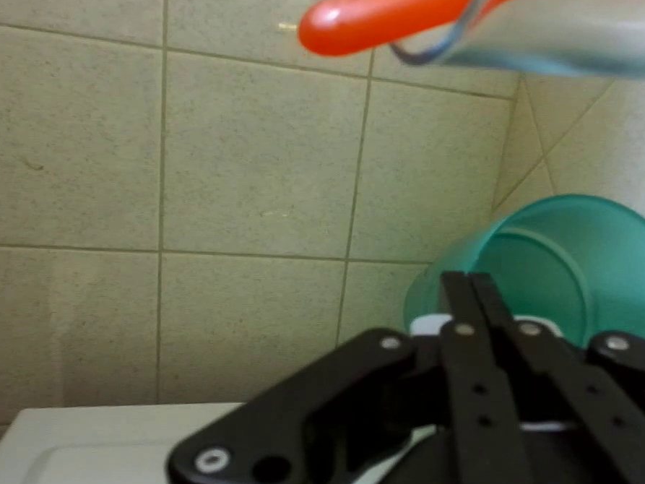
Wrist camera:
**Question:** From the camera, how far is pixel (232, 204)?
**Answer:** 12.1 inches.

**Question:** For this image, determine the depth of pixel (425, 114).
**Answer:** 12.3 inches.

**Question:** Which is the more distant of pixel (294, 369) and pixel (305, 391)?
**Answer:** Pixel (294, 369).

